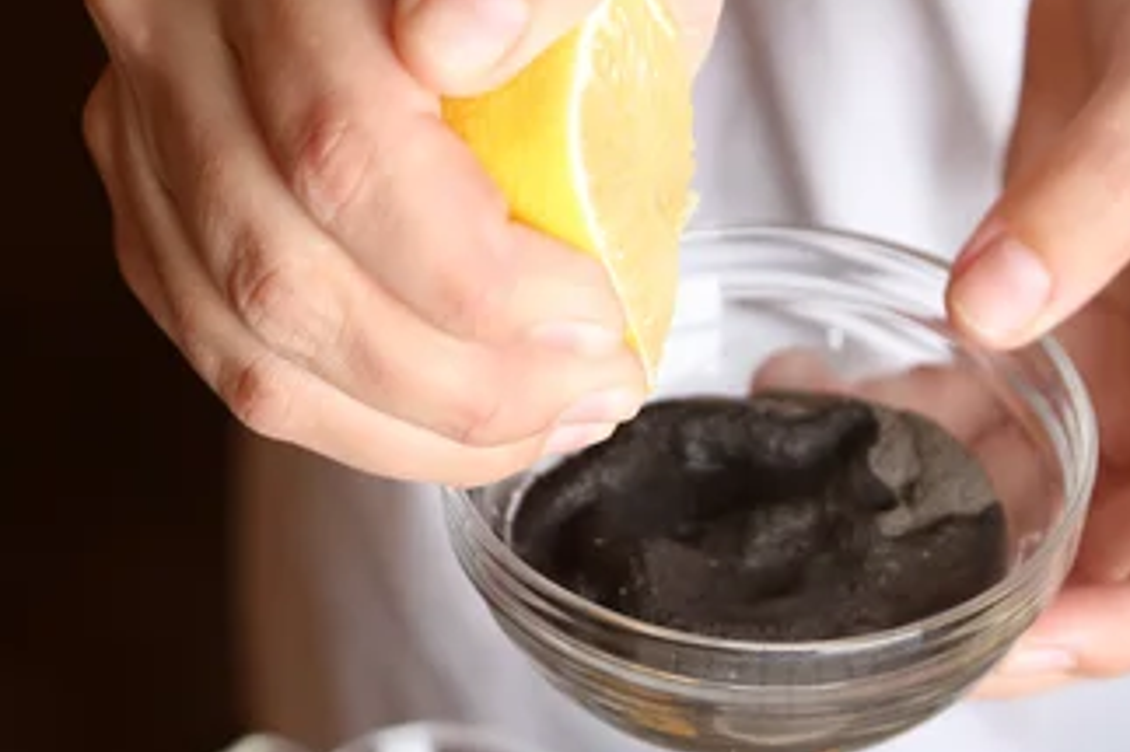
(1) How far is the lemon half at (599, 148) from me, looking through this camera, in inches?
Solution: Approximately 20.5 inches
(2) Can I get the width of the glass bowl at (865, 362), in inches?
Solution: Approximately 3.4 inches
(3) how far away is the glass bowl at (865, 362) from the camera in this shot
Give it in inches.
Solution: Approximately 24.1 inches
